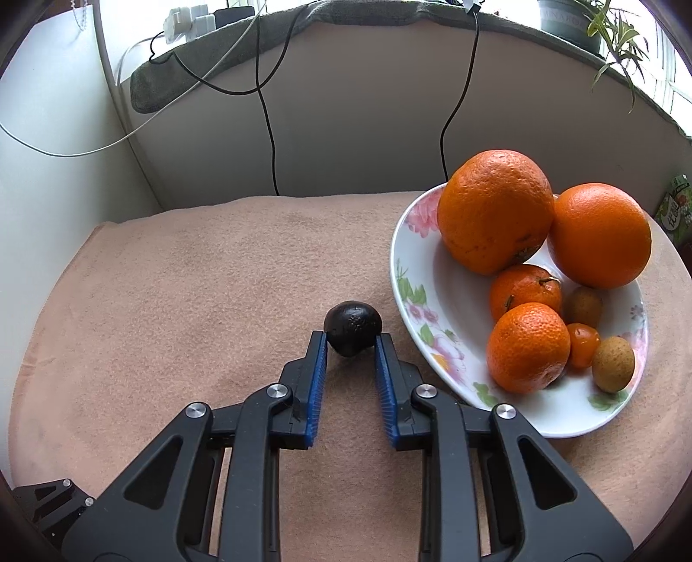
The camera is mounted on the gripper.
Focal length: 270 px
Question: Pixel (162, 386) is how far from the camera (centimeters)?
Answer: approx. 12.3 cm

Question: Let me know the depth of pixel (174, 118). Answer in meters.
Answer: approx. 0.283 m

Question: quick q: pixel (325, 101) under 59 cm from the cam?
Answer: yes

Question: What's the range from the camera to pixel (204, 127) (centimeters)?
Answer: approx. 29.8 cm

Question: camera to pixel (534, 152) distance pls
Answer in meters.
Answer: approx. 0.297 m

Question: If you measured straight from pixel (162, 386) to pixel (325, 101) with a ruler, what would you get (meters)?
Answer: approx. 0.331 m

